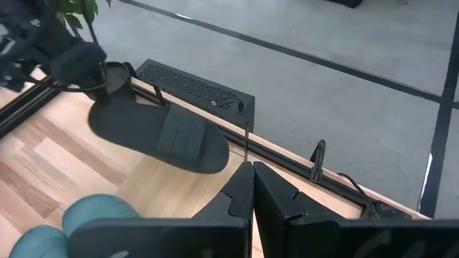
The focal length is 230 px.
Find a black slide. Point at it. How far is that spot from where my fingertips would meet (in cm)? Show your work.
Where the fingertips would meet: pixel (252, 170), depth ≈ 10.9 cm
Black slide: pixel (166, 132), depth ≈ 38.3 cm
Forward = object depth − fingertip depth = 38.3 − 10.9 = 27.4 cm
Right of the fingertips ≈ -11.4 cm
Down from the fingertips ≈ -1.5 cm
Total distance = √(forward² + right² + down²) = √(27.4² + (-11.4)² + (-1.5)²) = 29.7 cm
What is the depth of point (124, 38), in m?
2.300
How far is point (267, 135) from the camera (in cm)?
158.7
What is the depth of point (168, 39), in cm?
224.3
